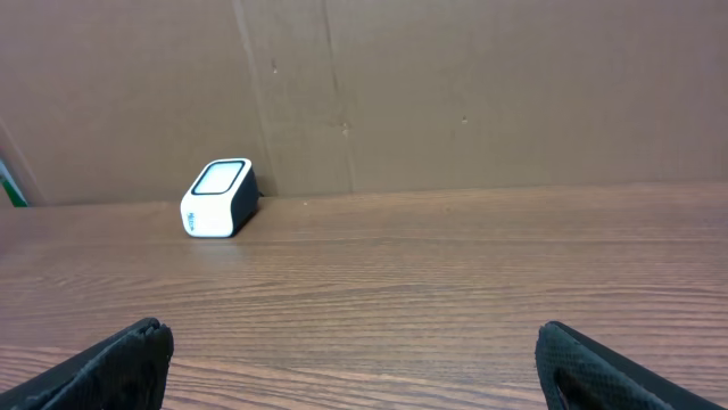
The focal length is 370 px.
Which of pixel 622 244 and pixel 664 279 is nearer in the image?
pixel 664 279

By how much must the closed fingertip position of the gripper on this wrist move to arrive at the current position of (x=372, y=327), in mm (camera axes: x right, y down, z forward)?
(12, 85, 263)

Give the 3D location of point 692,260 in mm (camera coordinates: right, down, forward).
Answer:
(348, 60, 384)

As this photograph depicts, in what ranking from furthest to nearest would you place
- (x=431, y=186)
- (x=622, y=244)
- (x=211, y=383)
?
(x=431, y=186) → (x=622, y=244) → (x=211, y=383)

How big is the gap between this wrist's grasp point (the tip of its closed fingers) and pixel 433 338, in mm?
264

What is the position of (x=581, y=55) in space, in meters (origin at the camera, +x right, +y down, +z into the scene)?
(0.303, -0.203, 0.502)

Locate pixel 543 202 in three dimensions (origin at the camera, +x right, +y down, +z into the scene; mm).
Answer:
(270, -2, 544)

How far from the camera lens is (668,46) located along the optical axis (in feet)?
1.565

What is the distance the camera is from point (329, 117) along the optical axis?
2.033ft

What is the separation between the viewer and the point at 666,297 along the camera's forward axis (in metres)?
0.341

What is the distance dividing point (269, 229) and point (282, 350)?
26.5 cm

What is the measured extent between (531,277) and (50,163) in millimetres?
988

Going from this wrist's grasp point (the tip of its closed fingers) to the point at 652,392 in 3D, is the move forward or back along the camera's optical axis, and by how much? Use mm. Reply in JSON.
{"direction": "back", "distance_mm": 35}

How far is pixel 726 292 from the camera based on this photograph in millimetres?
339

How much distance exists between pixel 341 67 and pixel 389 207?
233 millimetres

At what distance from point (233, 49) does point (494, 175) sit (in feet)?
1.557

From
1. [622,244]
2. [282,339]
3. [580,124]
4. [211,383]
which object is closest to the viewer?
[211,383]

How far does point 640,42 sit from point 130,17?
78.0cm

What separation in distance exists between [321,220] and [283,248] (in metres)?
0.090

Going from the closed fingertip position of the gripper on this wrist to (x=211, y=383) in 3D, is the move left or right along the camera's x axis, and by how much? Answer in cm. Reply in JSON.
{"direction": "left", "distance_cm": 13.1}

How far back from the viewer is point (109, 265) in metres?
0.542

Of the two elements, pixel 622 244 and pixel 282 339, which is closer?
pixel 282 339

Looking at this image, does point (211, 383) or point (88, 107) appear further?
point (88, 107)

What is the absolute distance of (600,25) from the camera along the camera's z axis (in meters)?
0.483

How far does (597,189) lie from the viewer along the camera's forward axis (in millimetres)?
555

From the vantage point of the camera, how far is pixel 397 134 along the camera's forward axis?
60.7 cm

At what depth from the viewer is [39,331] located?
419 mm
